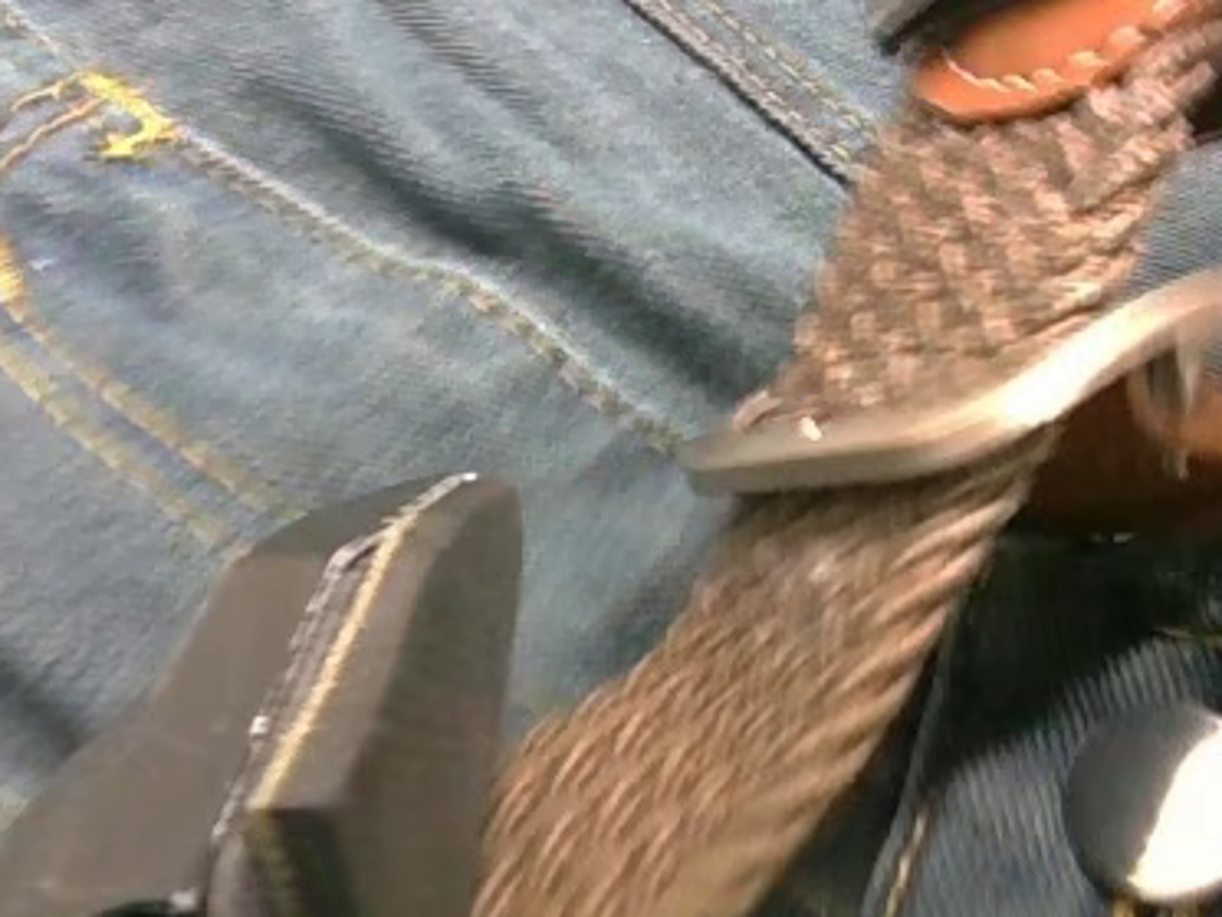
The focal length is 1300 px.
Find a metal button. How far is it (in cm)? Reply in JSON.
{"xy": [1167, 783], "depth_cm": 11.1}
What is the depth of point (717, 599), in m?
0.11
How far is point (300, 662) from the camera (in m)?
0.07
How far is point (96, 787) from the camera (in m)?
0.06
